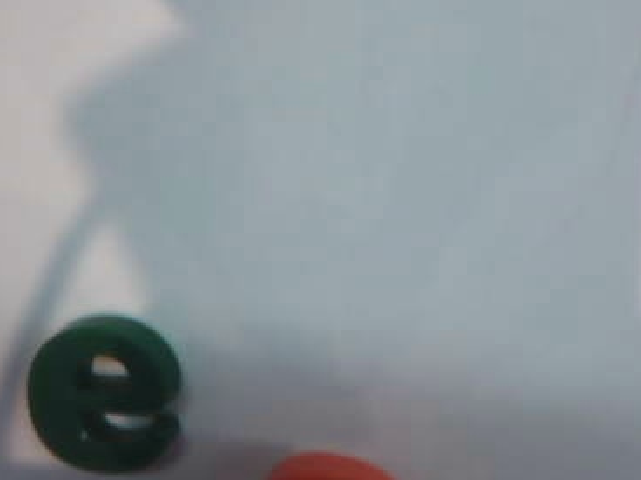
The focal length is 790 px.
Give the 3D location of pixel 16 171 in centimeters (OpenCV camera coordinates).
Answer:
(-4.5, -1.0, 12.4)

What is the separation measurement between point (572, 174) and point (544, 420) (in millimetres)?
38

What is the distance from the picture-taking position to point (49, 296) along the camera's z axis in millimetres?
127

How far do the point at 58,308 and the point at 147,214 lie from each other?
21mm

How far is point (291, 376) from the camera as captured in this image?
0.405 feet

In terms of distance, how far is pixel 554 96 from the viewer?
0.11 m

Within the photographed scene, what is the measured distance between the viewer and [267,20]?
4.45 inches

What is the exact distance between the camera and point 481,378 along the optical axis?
0.388ft

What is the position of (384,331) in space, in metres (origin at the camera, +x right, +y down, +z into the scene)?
(0.010, 0.014, 0.119)

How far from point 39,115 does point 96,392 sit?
0.140 feet

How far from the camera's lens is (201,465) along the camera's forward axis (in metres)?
0.13

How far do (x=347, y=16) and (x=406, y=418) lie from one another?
0.06 metres

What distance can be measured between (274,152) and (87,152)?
2.8 cm

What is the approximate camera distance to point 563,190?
0.11 meters

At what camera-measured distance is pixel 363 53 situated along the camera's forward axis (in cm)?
11.2

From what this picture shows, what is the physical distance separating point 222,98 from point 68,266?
0.04m

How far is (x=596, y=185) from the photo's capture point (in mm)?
110

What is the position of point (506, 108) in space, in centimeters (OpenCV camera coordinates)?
(2.6, -1.9, 11.0)
